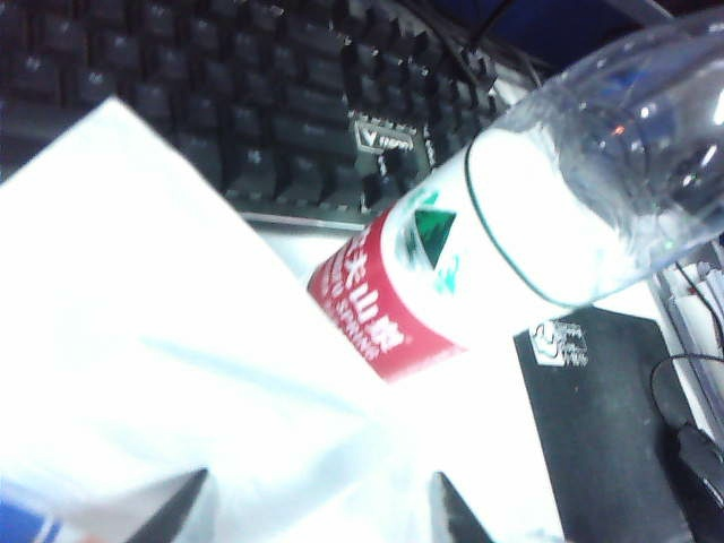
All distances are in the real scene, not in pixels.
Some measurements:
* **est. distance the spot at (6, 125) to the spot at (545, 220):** 17 centimetres.
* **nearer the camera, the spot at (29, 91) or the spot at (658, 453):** The spot at (29, 91).
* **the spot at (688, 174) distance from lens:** 12 centimetres.
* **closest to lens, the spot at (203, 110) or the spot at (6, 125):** The spot at (6, 125).
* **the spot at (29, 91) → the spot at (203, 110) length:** 6 centimetres.
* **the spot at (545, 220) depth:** 14 centimetres.
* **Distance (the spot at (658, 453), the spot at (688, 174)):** 37 centimetres.
